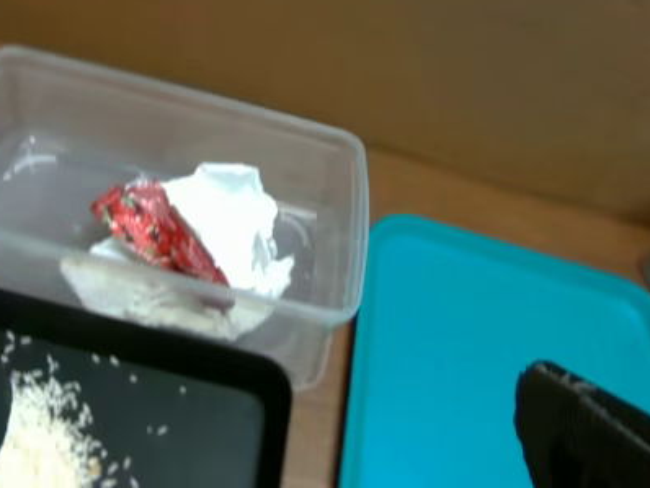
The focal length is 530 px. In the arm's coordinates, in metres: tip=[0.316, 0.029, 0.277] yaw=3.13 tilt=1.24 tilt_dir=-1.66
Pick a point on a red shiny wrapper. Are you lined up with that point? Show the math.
Red shiny wrapper: pixel (136, 209)
Spot straight below the gripper: below the picture
Offset right in the picture ~ -0.054 m
Offset up in the picture ~ 0.247 m
Picture right, in the arm's axes = (cos(yaw), sin(yaw)) = (cos(3.13), sin(3.13)) = (-1.000, 0.012)
Picture up, in the arm's axes = (-sin(yaw), cos(yaw)) = (-0.012, -1.000)
Move = offset right * picture right + offset up * picture up = -0.054 * (-1.000, 0.012) + 0.247 * (-0.012, -1.000) = (0.051, -0.248) m
New position = tip + move = (0.316, 0.029) + (0.051, -0.248) = (0.367, -0.219) m
Distance to move = sqrt(0.051**2 + (-0.248)**2) = 0.253 m
Lined up (within 0.02 m)? 0.253 >= 0.02, so no
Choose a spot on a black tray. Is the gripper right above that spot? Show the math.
Black tray: pixel (204, 389)
Spot straight below the gripper: below the picture
Offset right in the picture ~ 0.019 m
Offset up in the picture ~ 0.122 m
Picture right, in the arm's axes = (cos(yaw), sin(yaw)) = (cos(3.13), sin(3.13)) = (-1.000, 0.012)
Picture up, in the arm's axes = (-sin(yaw), cos(yaw)) = (-0.012, -1.000)
Move = offset right * picture right + offset up * picture up = 0.019 * (-1.000, 0.012) + 0.122 * (-0.012, -1.000) = (-0.020, -0.122) m
New position = tip + move = (0.316, 0.029) + (-0.020, -0.122) = (0.296, -0.093) m
Distance to move = sqrt((-0.020)**2 + (-0.122)**2) = 0.124 m
Lined up (within 0.02 m)? 0.124 >= 0.02, so no
